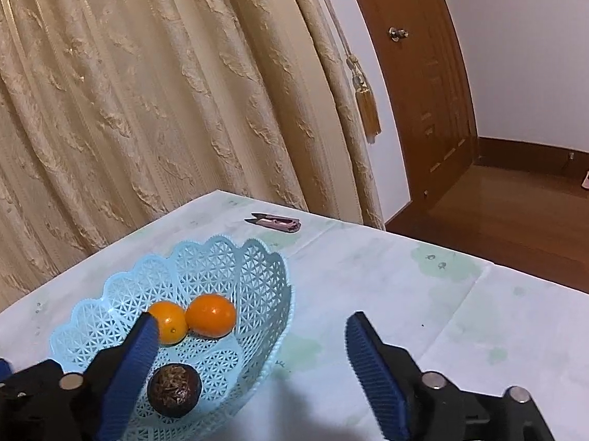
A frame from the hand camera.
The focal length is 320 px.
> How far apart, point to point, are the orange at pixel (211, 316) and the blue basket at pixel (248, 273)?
49 mm.
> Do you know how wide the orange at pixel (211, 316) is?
38 mm.
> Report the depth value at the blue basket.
260 mm.
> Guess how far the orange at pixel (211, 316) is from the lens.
232 mm.
